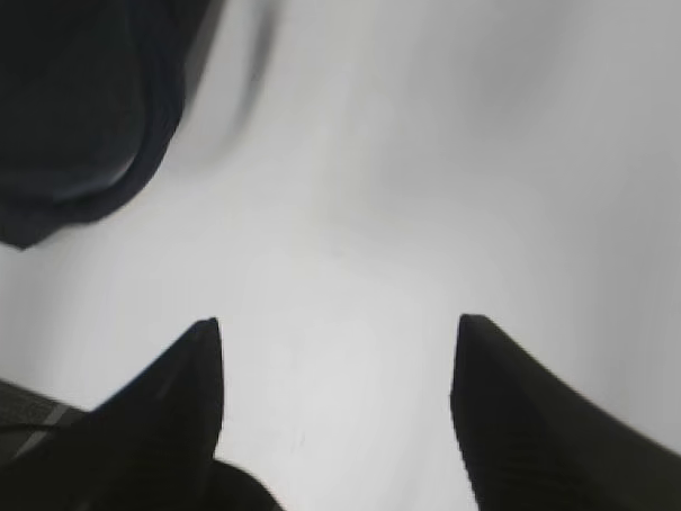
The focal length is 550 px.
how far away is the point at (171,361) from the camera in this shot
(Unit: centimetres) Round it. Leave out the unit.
10
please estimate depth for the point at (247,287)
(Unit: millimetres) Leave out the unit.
335
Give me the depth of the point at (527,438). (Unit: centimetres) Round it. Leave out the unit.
8
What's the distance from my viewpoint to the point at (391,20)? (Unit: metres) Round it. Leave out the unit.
0.31
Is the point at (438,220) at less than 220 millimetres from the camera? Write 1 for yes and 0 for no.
0
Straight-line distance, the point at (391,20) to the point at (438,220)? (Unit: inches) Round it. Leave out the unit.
5
